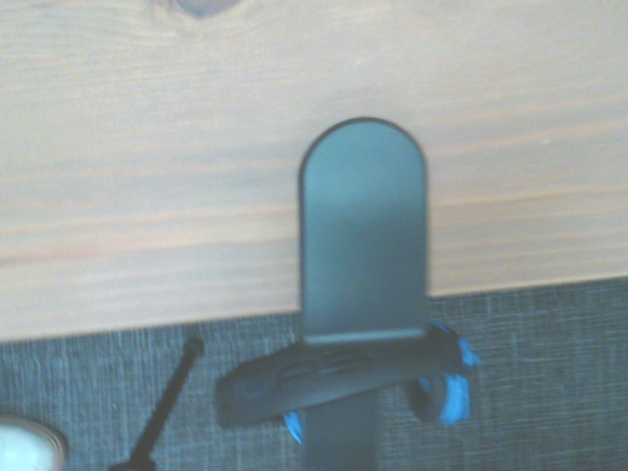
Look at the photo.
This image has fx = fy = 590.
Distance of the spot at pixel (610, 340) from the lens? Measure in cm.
100 centimetres
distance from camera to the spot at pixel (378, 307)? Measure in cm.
18 centimetres
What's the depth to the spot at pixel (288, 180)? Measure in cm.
19 centimetres
